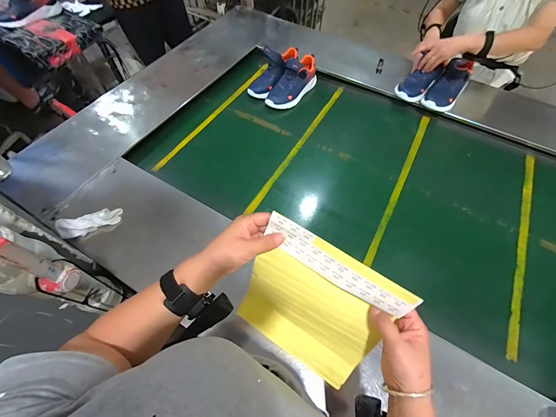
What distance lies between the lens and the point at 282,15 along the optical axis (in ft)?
4.641

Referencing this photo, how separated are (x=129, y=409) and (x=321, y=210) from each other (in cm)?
63.8

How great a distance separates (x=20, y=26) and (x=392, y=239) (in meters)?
1.786

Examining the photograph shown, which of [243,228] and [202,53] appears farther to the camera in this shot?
[202,53]

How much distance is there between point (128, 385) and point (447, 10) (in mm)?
1580

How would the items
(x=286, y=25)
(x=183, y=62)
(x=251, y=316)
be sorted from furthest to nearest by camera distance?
(x=286, y=25) > (x=183, y=62) > (x=251, y=316)

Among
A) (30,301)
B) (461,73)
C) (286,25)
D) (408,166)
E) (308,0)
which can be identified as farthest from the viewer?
(308,0)

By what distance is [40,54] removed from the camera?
1098mm

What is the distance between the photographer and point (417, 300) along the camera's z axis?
314mm

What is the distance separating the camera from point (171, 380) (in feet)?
0.742

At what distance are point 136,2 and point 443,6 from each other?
54.82 inches

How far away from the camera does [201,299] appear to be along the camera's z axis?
0.368 meters

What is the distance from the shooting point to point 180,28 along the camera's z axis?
151.4cm

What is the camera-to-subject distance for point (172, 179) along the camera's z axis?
852 millimetres

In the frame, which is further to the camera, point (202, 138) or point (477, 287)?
point (202, 138)

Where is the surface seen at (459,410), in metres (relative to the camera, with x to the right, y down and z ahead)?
(0.365, 0.405, 0.530)

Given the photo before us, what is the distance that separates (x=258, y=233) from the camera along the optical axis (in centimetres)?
38.3

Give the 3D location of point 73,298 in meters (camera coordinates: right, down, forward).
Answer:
(-0.406, 0.179, 0.524)

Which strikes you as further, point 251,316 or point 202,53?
point 202,53

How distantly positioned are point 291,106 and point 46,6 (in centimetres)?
124.2

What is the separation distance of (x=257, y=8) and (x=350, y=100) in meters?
0.764

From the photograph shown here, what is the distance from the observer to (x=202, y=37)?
117.1 cm

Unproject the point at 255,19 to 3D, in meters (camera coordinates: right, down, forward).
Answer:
(-0.120, -0.991, 1.384)
